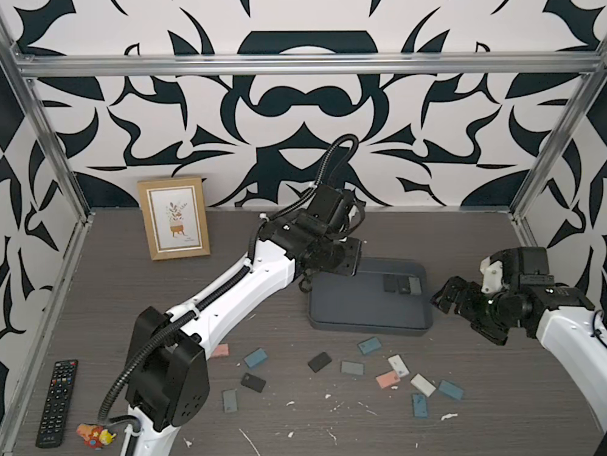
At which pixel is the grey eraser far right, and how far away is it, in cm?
(445, 387), 91.8 cm
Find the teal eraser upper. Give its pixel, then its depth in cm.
(367, 345), 97.6 cm
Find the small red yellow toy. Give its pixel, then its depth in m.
(95, 436), 0.826 m
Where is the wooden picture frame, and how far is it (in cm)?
(176, 219), 108.0 cm
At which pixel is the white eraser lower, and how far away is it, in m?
(423, 385), 0.922 m
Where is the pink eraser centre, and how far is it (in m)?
(390, 379), 0.922 m
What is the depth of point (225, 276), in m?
0.582
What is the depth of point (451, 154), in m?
1.155
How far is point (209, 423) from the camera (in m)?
0.882
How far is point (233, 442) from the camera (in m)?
0.859
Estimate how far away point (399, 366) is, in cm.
94.8
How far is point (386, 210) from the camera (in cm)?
126.0
